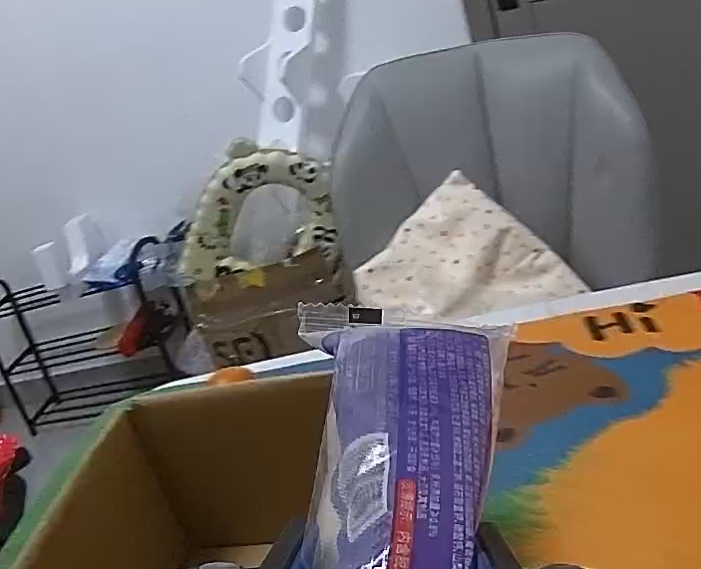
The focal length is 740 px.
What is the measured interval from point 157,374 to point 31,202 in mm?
673

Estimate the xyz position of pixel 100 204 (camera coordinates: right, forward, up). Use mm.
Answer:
(-752, 2155, 249)

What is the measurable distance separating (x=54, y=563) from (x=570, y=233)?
0.926 m

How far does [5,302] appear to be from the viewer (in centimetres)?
225.3

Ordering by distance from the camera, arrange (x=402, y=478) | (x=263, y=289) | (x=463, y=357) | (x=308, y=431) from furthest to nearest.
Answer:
(x=263, y=289), (x=308, y=431), (x=463, y=357), (x=402, y=478)

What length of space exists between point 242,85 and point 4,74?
76.9cm

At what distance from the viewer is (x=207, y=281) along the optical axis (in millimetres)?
1808

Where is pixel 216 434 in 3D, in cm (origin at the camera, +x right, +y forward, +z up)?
(-6.7, 36.3, -7.4)

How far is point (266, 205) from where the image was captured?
1802mm

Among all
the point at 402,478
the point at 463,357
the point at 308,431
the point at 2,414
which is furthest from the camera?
the point at 2,414

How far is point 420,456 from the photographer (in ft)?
0.452

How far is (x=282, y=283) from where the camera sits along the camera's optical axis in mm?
1811

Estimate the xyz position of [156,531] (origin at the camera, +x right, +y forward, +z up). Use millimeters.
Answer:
(-102, 361, -125)

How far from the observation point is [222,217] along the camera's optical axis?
172.5cm

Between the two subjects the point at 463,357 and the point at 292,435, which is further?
the point at 292,435

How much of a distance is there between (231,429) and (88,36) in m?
1.913

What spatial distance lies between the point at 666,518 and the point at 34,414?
2380 millimetres

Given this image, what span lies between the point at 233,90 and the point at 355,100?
944 mm

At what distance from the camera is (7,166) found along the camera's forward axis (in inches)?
84.40

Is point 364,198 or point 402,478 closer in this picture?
point 402,478

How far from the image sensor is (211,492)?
37.6 cm

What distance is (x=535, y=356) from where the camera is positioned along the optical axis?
0.511 m

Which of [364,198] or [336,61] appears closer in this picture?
[364,198]
